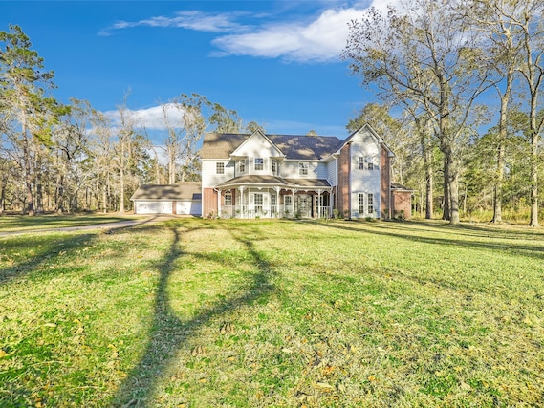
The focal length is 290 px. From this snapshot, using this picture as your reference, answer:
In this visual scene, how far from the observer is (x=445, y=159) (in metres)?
22.0

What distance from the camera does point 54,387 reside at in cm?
277

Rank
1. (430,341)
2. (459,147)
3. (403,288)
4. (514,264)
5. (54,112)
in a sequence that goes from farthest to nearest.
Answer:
(54,112) > (459,147) > (514,264) > (403,288) > (430,341)

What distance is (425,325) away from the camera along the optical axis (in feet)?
13.1

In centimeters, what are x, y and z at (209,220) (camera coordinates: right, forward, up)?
(-463, 2206, -122)

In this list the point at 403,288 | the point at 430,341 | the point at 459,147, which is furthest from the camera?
the point at 459,147

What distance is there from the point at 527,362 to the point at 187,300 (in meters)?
4.52

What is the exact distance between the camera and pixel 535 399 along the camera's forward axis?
2554mm

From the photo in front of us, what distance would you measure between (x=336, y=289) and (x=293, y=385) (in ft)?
9.22

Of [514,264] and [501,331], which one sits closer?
[501,331]

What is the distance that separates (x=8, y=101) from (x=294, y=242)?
3054 centimetres

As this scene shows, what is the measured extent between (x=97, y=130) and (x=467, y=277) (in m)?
46.7

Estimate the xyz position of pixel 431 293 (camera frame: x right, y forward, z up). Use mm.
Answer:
(2869, 5247, -1614)

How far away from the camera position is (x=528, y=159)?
58.2ft

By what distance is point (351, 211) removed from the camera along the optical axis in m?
24.0

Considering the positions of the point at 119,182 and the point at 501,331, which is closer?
the point at 501,331

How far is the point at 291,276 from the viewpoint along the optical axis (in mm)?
6312

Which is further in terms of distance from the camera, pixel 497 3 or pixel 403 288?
pixel 497 3

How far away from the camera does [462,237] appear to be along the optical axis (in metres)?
13.2

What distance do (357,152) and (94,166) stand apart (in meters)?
36.5

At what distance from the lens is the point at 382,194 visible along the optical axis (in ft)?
81.6

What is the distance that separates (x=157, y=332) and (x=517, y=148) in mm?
23168

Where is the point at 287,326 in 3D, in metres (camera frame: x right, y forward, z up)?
(0.21, 3.99, -1.66)
